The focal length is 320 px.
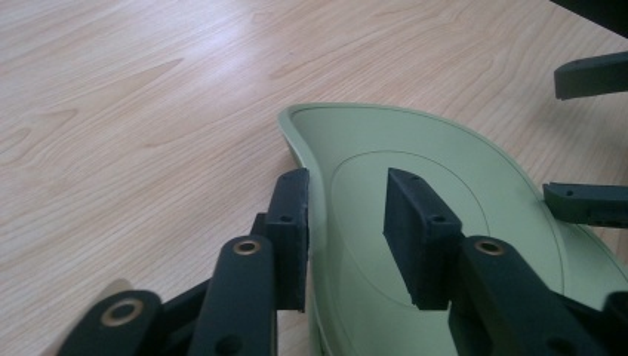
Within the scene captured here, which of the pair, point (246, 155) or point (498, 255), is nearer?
point (498, 255)

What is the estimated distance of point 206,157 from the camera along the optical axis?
18.2 cm

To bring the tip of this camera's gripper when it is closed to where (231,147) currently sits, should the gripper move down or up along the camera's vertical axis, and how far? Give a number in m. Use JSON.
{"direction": "up", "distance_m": 0.025}

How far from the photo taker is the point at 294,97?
211mm

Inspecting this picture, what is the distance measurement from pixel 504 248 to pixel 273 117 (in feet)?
0.518

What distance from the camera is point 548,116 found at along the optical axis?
225 mm

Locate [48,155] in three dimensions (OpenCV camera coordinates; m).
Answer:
(-0.144, -0.013, 0.173)

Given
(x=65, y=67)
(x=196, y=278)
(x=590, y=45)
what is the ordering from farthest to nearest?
(x=590, y=45), (x=65, y=67), (x=196, y=278)

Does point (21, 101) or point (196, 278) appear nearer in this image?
point (196, 278)

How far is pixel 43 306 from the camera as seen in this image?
0.136 metres

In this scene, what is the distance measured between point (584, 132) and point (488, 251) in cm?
21.9

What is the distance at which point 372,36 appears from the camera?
0.829ft

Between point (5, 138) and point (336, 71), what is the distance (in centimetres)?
20.1

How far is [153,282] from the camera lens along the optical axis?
0.476ft

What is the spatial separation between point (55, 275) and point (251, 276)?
135 mm

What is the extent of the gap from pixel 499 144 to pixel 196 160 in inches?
7.44

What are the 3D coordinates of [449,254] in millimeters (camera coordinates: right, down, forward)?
(31, 17, 73)

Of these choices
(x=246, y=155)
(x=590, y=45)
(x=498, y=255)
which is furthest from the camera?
(x=590, y=45)

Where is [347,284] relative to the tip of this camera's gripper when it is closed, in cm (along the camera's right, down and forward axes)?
(0.3, 3.3, 1.1)

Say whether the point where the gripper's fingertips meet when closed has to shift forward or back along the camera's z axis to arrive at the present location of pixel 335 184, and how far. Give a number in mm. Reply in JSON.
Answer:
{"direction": "forward", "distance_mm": 47}

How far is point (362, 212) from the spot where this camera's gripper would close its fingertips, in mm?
43

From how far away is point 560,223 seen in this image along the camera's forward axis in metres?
0.166

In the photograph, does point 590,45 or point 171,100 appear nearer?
point 171,100

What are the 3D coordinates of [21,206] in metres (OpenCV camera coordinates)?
(-0.144, 0.014, 0.157)

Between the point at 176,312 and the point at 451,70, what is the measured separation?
9.63 inches

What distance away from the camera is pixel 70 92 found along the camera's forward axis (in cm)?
19.6

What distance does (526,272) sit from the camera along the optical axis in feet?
0.198
